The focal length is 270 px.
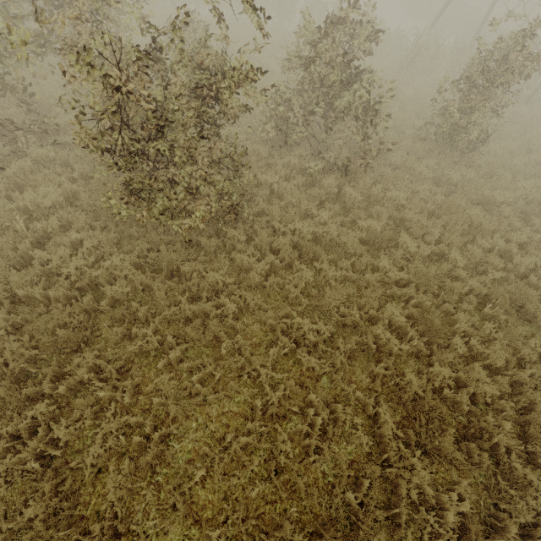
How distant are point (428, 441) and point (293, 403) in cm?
220

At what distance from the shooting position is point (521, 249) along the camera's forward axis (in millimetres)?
7770

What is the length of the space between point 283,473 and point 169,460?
1.67 meters

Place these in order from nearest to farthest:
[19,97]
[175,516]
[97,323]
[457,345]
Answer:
[175,516] → [97,323] → [457,345] → [19,97]

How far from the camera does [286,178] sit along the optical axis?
818cm

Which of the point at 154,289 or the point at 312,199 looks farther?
the point at 312,199

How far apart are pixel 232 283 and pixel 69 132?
667cm

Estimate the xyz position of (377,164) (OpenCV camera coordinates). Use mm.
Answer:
(3715, -3686, 9398)

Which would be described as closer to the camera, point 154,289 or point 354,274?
point 154,289

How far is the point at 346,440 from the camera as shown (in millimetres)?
4414

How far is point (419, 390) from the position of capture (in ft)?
15.0

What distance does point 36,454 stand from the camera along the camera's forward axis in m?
3.70

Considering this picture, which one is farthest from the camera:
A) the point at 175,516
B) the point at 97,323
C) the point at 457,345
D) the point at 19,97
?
the point at 19,97

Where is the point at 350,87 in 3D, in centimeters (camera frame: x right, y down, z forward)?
(218, -500, 739)

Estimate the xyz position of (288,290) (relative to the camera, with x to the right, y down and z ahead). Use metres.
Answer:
(0.40, 0.43, 5.89)

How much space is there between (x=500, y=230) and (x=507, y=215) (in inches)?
27.6

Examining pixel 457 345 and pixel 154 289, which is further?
pixel 457 345

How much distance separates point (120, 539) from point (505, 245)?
1018 cm

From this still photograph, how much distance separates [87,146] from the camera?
3410 mm

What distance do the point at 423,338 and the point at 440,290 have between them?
1.42m

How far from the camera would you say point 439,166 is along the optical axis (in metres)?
9.70

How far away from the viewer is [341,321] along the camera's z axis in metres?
5.64

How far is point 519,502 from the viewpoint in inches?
152
